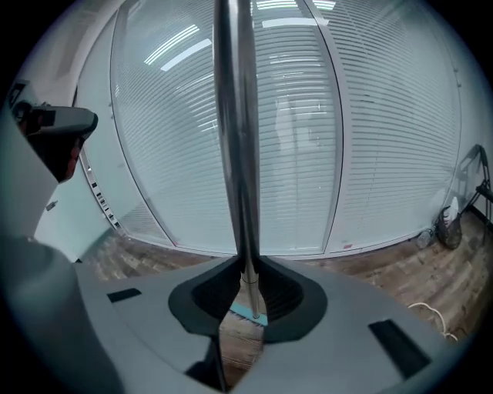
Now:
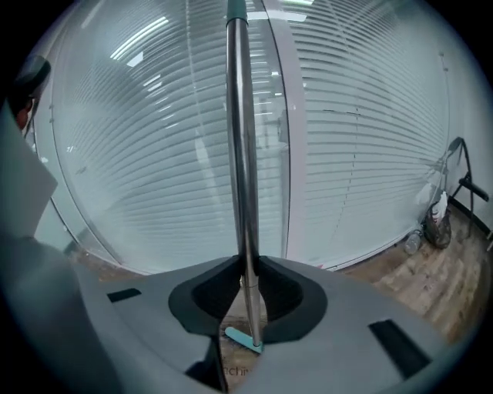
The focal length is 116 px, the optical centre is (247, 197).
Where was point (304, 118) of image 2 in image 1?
[348, 152]
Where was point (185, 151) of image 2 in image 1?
[285, 165]
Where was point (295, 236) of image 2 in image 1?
[337, 218]
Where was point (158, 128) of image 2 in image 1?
[269, 149]
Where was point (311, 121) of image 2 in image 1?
[351, 154]
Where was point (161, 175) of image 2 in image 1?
[265, 177]
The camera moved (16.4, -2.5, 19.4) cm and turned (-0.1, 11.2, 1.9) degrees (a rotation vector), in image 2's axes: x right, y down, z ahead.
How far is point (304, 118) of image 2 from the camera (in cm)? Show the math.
In image 1: (348, 152)
Lens distortion: too large to triangulate
Estimated depth ≈ 16.1 cm
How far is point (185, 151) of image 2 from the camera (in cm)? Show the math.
In image 1: (285, 165)
Lens distortion: too large to triangulate
Estimated depth ≈ 19.2 cm
